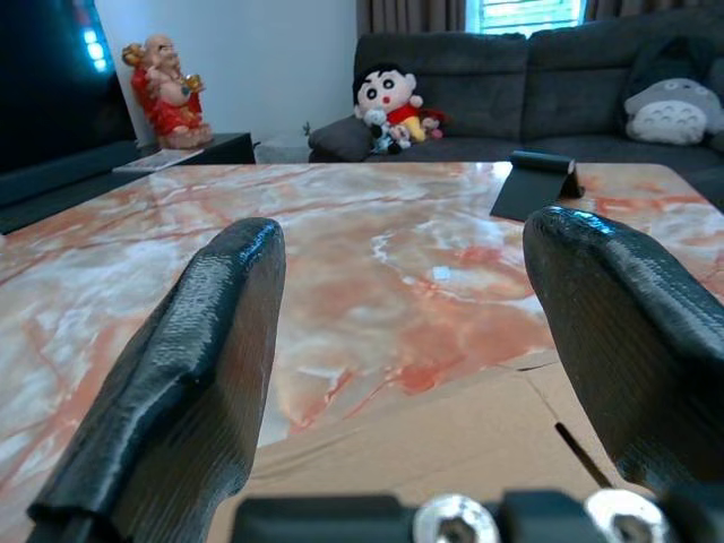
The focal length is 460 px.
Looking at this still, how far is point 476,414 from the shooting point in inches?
8.44

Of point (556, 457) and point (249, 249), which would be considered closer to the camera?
point (249, 249)

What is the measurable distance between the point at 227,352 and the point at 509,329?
30.8 centimetres

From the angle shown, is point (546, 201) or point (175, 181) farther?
point (175, 181)

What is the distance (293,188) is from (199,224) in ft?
0.546

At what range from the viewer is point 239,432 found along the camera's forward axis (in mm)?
68

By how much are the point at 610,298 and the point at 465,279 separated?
345 mm

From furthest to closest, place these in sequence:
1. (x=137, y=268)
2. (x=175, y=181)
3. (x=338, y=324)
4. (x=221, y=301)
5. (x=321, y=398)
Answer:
1. (x=175, y=181)
2. (x=137, y=268)
3. (x=338, y=324)
4. (x=321, y=398)
5. (x=221, y=301)

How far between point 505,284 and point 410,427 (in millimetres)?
214

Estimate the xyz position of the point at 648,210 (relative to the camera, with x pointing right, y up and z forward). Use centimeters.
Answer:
(32.8, 6.2, 51.5)

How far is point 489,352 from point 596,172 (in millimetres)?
457

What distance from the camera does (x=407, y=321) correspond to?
358 millimetres

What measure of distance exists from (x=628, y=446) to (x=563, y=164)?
50.0 cm

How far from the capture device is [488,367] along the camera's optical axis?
0.995ft

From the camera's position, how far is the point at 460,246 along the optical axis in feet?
1.547

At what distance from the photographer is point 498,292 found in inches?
15.16

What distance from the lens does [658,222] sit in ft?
1.592

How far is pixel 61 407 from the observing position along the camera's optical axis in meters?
0.305

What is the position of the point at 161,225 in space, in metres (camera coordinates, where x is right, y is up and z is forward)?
(-0.257, 0.053, 0.609)

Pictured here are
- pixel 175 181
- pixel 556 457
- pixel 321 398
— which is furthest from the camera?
pixel 175 181

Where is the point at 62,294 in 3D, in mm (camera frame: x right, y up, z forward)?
(-288, -28, 455)

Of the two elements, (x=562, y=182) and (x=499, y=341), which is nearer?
(x=499, y=341)

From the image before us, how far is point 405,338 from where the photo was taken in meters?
0.338
